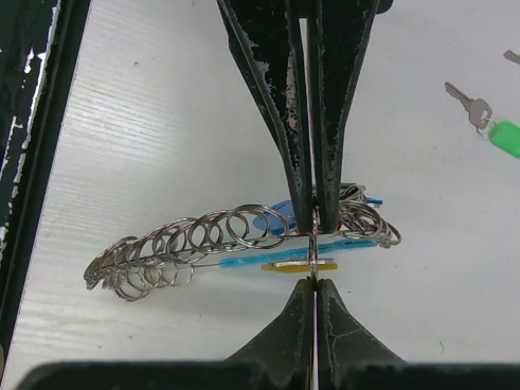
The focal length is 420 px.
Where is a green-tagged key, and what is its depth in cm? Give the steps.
Location: (514, 140)
Endpoints: (506, 151), (519, 128)
Size in pixels = sqrt((519 - 506)^2 + (151 - 128)^2) = 26 px
Real size ≈ 2.2 cm
Depth = focal length * real size / size in pixels = 420 * 2.2 / 26 = 35.5 cm
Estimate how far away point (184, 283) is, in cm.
27.7
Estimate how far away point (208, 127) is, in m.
0.28
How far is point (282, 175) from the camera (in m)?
0.30
